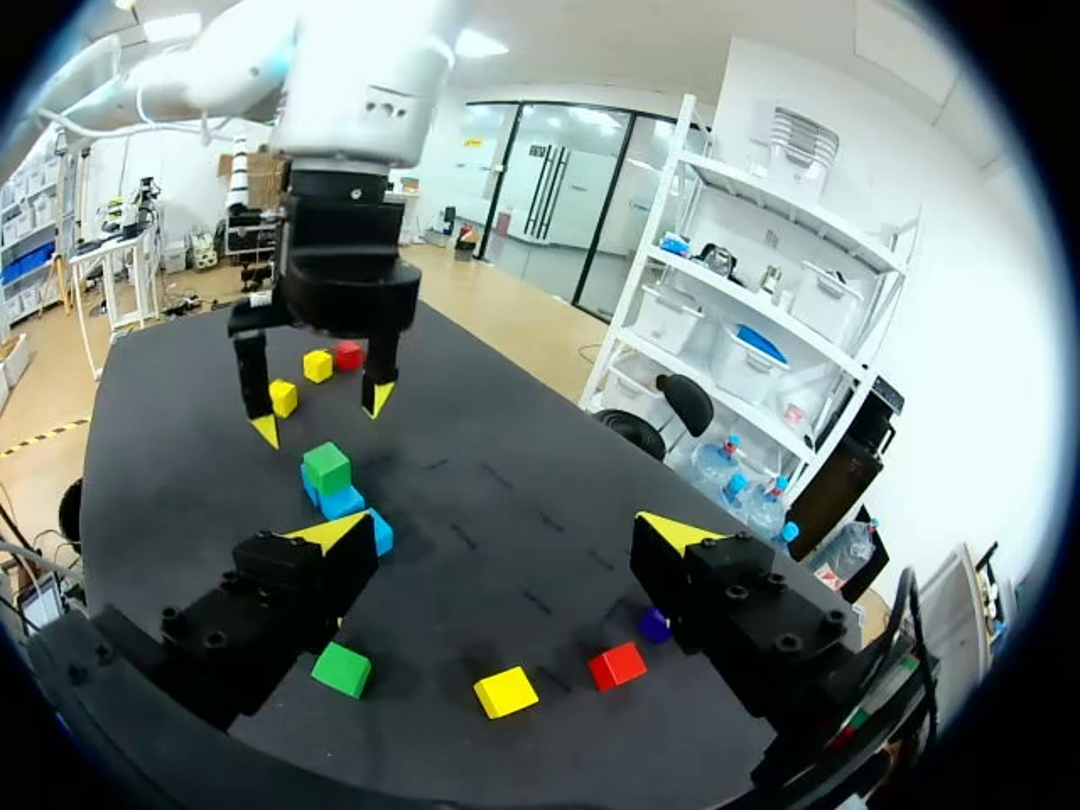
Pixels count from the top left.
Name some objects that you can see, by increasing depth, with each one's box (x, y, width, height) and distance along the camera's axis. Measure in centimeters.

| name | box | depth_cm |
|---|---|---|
| green cube | [312, 643, 59, 56] | 15.3 |
| yellow cube | [474, 667, 64, 52] | 17.0 |
| red cube | [589, 641, 57, 51] | 20.1 |
| purple cube | [638, 608, 34, 35] | 24.6 |
| blue cube | [368, 510, 25, 47] | 25.4 |
| green cube | [304, 442, 47, 54] | 25.4 |
| blue cube | [319, 486, 47, 35] | 26.7 |
| yellow cube | [270, 380, 29, 38] | 34.6 |
| yellow cube | [304, 349, 28, 34] | 41.6 |
| red cube | [334, 341, 30, 30] | 45.9 |
| clear plastic water bottle | [746, 476, 42, 64] | 100.3 |
| white metal shelf | [648, 246, 218, 134] | 113.9 |
| white plastic storage bin | [710, 326, 78, 79] | 122.2 |
| white metal shelf | [616, 327, 199, 135] | 138.7 |
| white plastic storage bin | [633, 285, 71, 69] | 141.2 |
| white plastic storage bin | [601, 354, 69, 73] | 160.1 |

